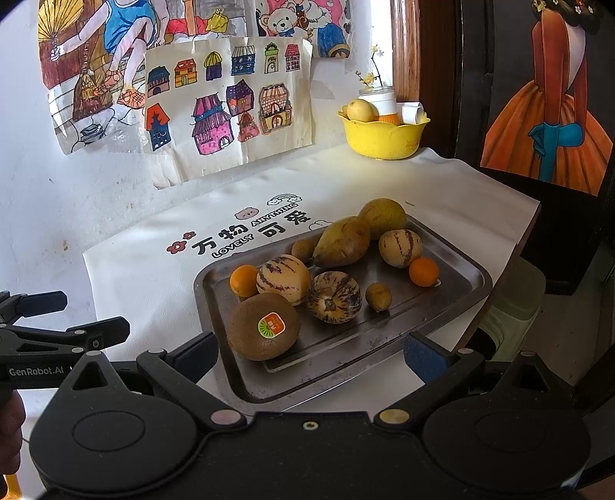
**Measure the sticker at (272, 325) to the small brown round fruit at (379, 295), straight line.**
0.107m

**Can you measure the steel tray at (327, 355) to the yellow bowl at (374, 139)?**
0.469m

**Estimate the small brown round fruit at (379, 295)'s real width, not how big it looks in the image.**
0.029m

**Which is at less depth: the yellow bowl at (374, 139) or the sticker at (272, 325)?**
The sticker

